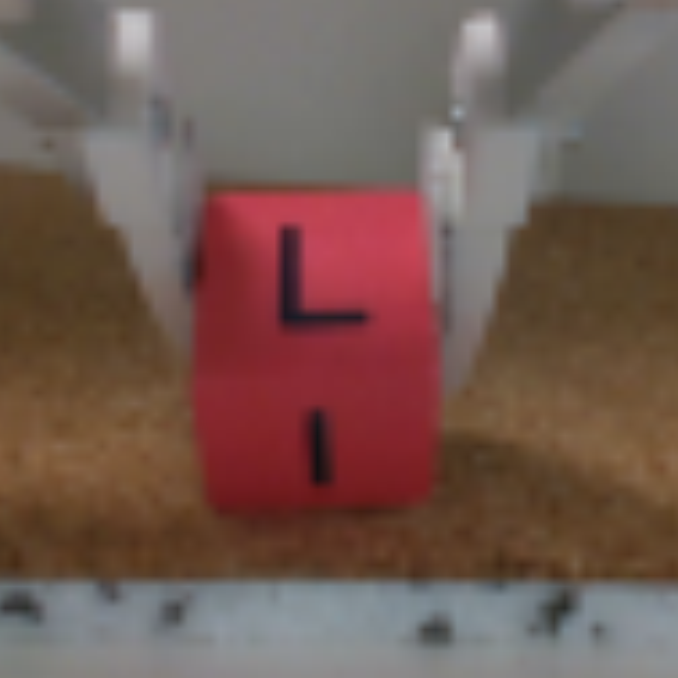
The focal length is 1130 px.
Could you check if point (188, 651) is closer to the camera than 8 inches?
Yes
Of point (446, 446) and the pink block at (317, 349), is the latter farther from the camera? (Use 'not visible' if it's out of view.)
No
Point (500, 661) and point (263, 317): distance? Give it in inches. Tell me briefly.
Straight-line distance, point (500, 661) to point (263, 317): 2.4 inches.
